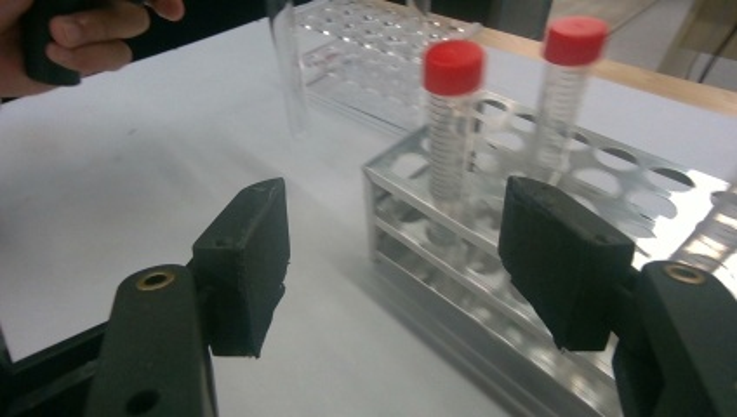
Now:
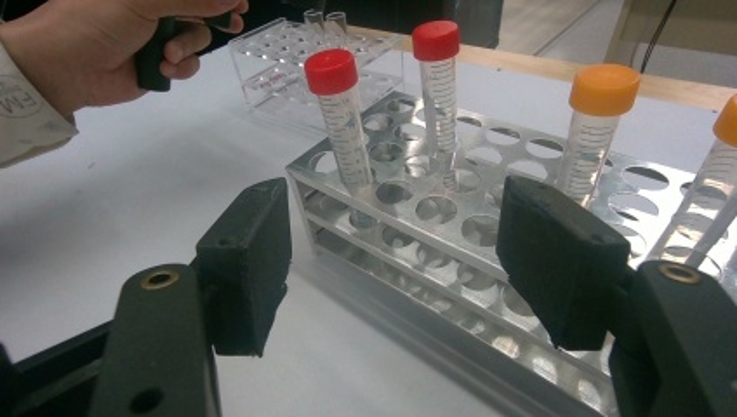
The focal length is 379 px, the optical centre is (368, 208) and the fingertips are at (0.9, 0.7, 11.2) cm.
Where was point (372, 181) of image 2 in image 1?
[466, 197]
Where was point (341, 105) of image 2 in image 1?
[457, 108]
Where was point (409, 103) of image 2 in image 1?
[498, 105]
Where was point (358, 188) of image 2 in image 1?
[450, 203]
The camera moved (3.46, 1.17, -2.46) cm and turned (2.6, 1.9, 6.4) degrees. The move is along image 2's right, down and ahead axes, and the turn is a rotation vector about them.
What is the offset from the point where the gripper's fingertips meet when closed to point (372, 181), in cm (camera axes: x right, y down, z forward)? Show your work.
Match in image 1: (466, 197)
Lens distortion: small
Without the rotation = (466, 197) rotated by (-2.6, -1.9, -6.4) degrees = (452, 204)
Parallax in x = 452 − 372 = 80 px
Pixels from centre = 452 − 368 = 84 px
Depth = (focal length × move right − pixels from centre × move ahead) ÷ parallax = (379 × 3.46 − 84 × (-2.46)) ÷ 80 = (1311.34 − (-206.64)) ÷ 80 = 1517.98 ÷ 80 = 19.0 cm
Right of the camera = (x − centre x) × depth ÷ focal length = (372 − 368) × 19.0 ÷ 379 = 0.2 cm
Down from the camera = (y − centre y) × depth ÷ focal length = (181 − 208) × 19.0 ÷ 379 = -1.4 cm
From the fingertips = (right, down, depth) − fingertips = (0.2, -1.4, 19.0) − (0.9, 0.7, 11.2) = (-0.7, -2.1, 7.8) cm
Is that point where the fingertips would close? no
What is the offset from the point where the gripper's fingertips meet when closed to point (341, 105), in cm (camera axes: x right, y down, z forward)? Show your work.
Match in image 1: (457, 108)
Lens distortion: small
Without the rotation = (457, 108) rotated by (-2.6, -1.9, -6.4) degrees = (432, 118)
Parallax in x = 432 − 341 = 91 px
Pixels from centre = 432 − 368 = 64 px
Depth = (focal length × move right − pixels from centre × move ahead) ÷ parallax = (379 × 3.46 − 64 × (-2.46)) ÷ 91 = (1311.34 − (-157.44)) ÷ 91 = 1468.78 ÷ 91 = 16.1 cm
Right of the camera = (x − centre x) × depth ÷ focal length = (341 − 368) × 16.1 ÷ 379 = -1.1 cm
Down from the camera = (y − centre y) × depth ÷ focal length = (105 − 208) × 16.1 ÷ 379 = -4.4 cm
From the fingertips = (right, down, depth) − fingertips = (-1.1, -4.4, 16.1) − (0.9, 0.7, 11.2) = (-2.0, -5.1, 4.9) cm
Is that point where the fingertips would close? no
